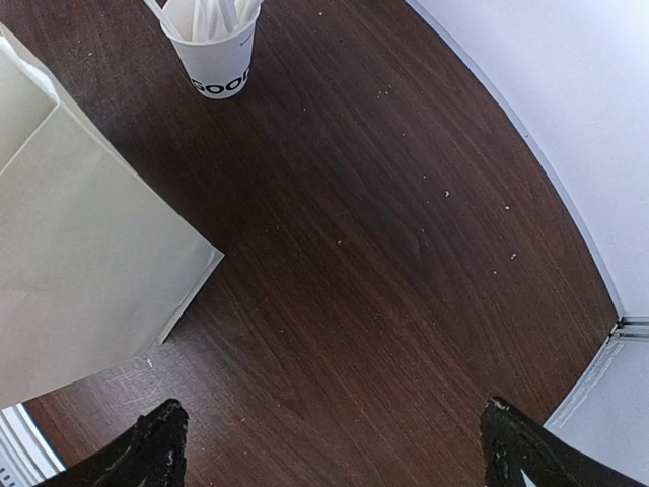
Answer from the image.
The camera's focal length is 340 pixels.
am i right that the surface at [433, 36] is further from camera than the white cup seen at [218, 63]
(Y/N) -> Y.
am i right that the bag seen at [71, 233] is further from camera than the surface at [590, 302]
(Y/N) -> N.
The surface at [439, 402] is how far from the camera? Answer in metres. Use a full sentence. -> The distance between the lens and the surface at [439, 402] is 0.330 m.
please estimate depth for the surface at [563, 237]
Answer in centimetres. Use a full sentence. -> The surface at [563, 237] sits 39.2 cm from the camera.
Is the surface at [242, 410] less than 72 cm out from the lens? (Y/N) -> Y.
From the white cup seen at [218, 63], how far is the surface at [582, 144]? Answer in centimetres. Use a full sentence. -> The distance from the white cup seen at [218, 63] to the surface at [582, 144] is 44.4 cm.
